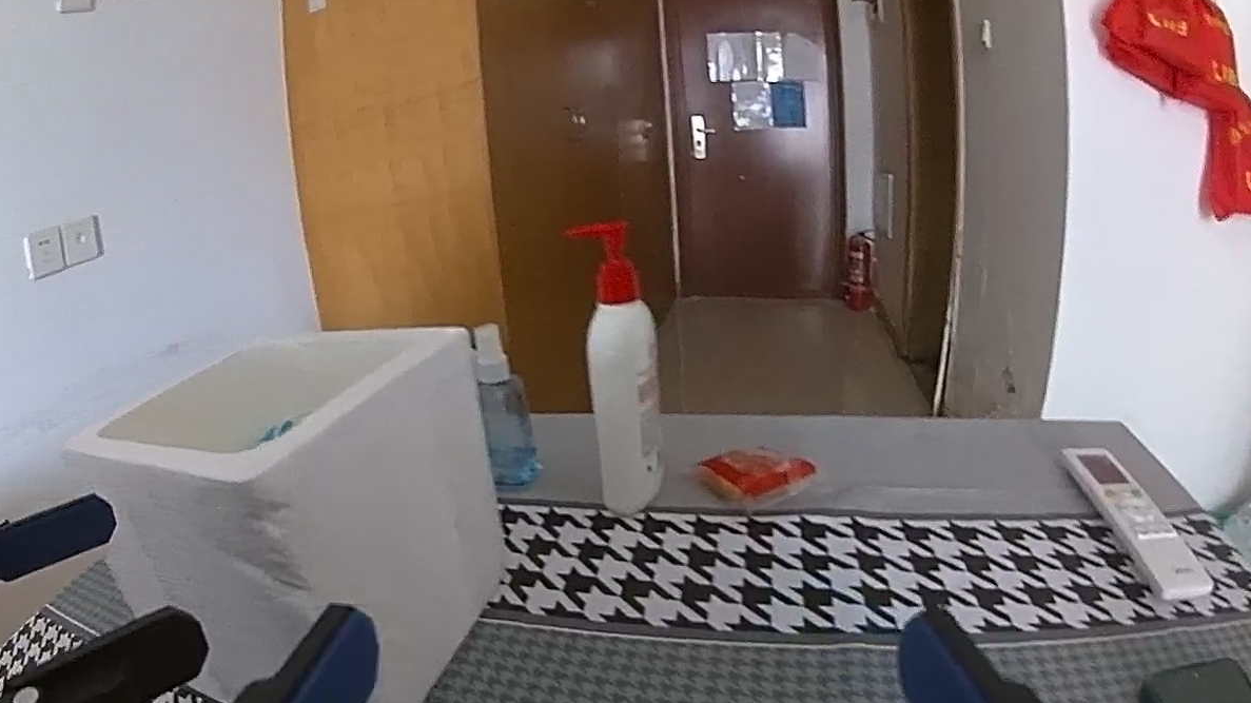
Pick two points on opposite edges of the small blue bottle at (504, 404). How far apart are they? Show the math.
Physical size ≈ 13.1 cm
Opposite edges: (491, 325), (519, 490)
Size in pixels = √((519 - 491)² + (490 - 325)²) = 167 px
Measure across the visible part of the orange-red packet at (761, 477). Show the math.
Physical size ≈ 8.6 cm
Opposite edges: (697, 477), (814, 477)
Size in pixels = 814 - 697 = 117 px
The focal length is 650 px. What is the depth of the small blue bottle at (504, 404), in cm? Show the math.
Distance from the camera = focal length × physical size / size in pixels = 650 × 13.1 / 167 = 51.0 cm
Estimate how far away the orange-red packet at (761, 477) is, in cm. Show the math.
Distance from the camera = focal length × physical size / size in pixels = 650 × 8.6 / 117 = 47.8 cm
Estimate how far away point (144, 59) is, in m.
0.899
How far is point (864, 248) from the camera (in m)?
3.433
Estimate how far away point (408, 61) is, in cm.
128.6
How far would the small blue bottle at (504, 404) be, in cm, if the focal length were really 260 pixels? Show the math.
Distance from the camera = focal length × physical size / size in pixels = 260 × 13.1 / 167 = 20.4 cm
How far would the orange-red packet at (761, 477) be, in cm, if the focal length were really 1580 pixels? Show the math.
Distance from the camera = focal length × physical size / size in pixels = 1580 × 8.6 / 117 = 116.1 cm
